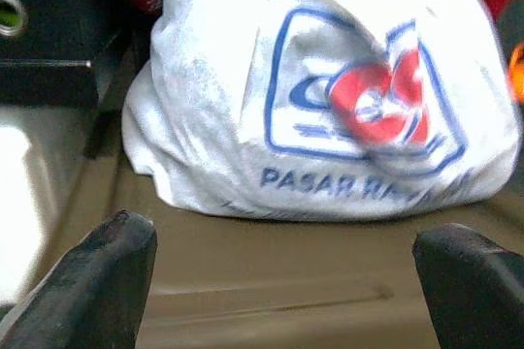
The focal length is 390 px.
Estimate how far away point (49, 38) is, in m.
0.26
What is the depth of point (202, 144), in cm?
27.7
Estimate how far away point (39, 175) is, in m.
0.32
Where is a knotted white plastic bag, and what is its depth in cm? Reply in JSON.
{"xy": [334, 116], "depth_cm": 27.4}
